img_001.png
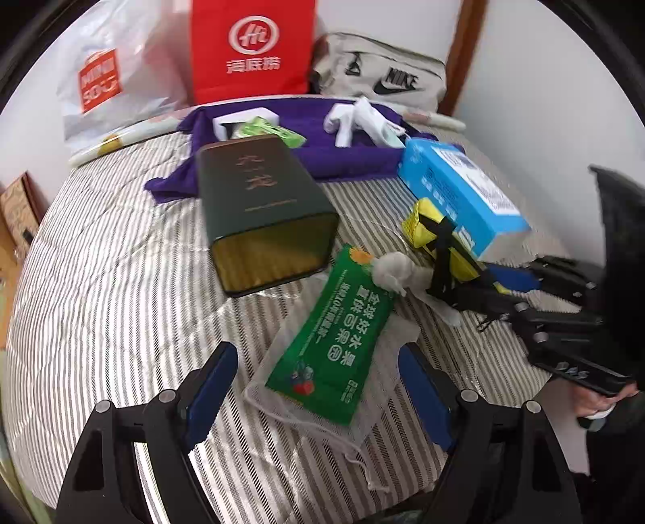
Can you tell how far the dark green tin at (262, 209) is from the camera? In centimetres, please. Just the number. 13.4
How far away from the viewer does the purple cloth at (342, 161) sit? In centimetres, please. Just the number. 24.2
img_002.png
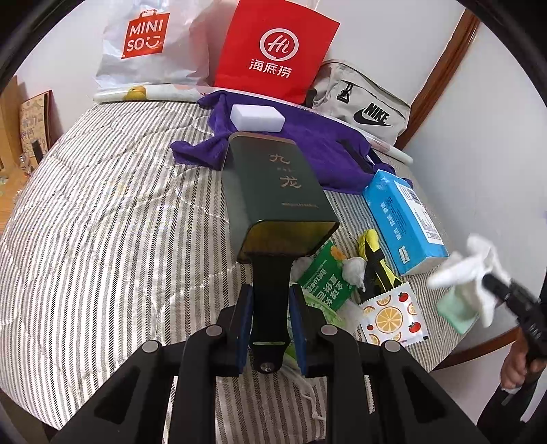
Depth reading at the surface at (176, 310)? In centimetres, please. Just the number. 14.5
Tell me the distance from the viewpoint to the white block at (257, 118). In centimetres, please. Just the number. 29.5
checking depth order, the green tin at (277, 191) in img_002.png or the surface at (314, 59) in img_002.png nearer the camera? green tin at (277, 191) in img_002.png
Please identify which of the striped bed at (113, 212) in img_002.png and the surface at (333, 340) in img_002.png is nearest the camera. surface at (333, 340) in img_002.png
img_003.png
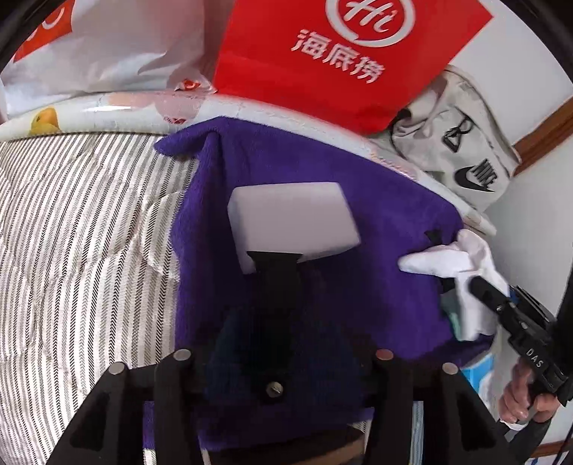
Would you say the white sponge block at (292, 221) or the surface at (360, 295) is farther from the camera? surface at (360, 295)
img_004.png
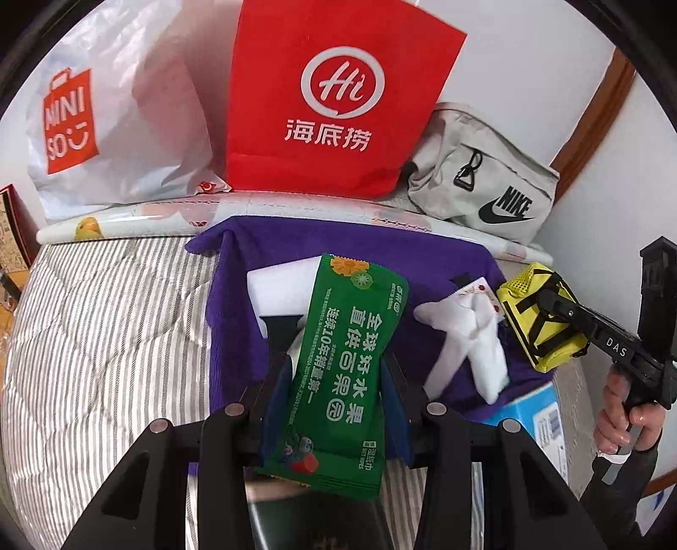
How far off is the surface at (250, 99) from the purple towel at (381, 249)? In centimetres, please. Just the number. 21.6
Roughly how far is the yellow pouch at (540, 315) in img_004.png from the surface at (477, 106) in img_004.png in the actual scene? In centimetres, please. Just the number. 38.3
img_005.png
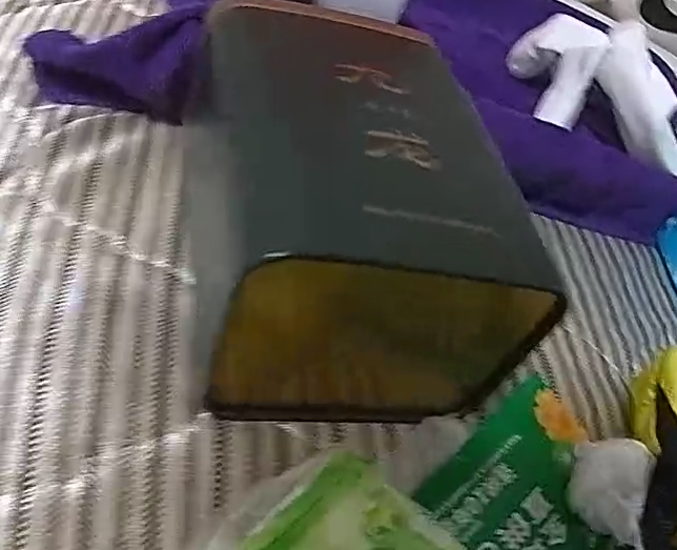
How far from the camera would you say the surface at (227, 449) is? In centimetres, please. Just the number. 15.8
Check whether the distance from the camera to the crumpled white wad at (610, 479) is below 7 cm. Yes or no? no
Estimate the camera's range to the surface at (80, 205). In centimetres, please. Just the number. 19.9
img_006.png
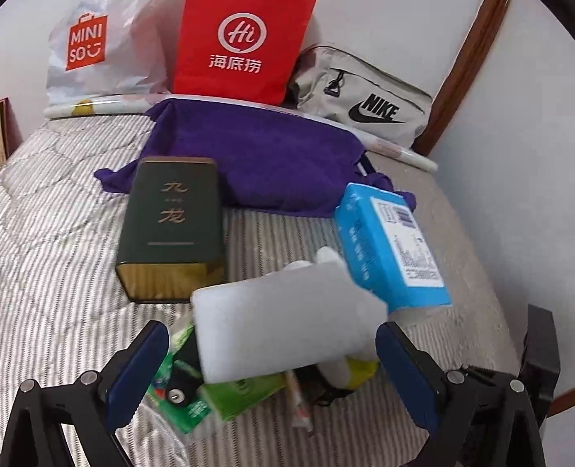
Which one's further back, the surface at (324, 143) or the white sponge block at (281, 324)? surface at (324, 143)
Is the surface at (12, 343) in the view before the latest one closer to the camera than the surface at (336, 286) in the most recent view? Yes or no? no
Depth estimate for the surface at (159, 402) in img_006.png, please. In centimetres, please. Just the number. 13.5
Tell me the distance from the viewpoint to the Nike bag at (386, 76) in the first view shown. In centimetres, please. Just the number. 37.6
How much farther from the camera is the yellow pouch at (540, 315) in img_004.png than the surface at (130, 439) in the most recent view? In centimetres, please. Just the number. 8.8
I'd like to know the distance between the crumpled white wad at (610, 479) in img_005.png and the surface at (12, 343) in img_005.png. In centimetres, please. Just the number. 16.9
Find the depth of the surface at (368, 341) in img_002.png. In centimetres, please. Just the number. 18.0
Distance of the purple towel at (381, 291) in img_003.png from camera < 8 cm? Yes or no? no
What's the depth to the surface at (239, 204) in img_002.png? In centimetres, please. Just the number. 16.5
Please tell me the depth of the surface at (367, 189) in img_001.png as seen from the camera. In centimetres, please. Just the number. 26.5
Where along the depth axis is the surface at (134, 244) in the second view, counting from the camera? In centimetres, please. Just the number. 16.0
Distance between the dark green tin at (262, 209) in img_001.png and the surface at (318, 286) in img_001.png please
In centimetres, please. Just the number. 7.4
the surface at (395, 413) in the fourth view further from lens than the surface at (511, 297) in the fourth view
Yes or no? no
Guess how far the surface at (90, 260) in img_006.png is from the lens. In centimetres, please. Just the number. 18.6
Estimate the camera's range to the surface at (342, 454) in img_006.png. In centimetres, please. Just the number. 14.8
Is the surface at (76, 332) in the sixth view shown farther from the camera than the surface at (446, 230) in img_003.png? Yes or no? no
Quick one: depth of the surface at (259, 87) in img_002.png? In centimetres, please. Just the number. 39.6
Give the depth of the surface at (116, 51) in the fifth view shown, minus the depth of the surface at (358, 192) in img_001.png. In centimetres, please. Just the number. -4.9
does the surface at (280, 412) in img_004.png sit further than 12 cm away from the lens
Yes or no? no
